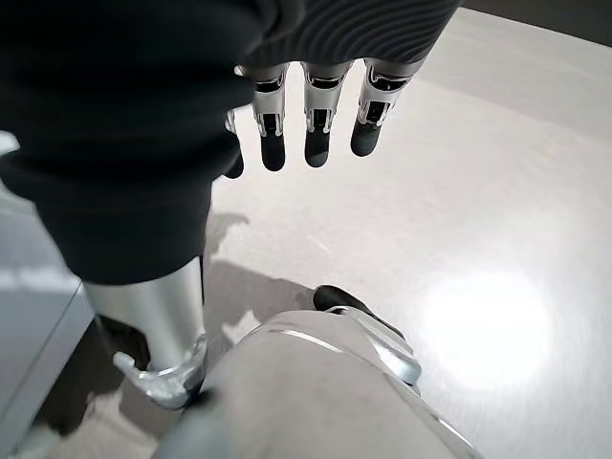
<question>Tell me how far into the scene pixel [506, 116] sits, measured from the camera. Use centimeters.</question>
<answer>~68.6 cm</answer>
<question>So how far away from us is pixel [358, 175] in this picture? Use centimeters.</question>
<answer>~72.6 cm</answer>
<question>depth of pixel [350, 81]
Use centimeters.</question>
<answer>~78.8 cm</answer>
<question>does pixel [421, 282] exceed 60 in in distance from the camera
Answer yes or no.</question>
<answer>no</answer>
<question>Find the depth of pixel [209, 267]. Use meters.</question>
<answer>~0.735 m</answer>
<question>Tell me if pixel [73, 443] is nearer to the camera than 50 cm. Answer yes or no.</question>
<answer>no</answer>
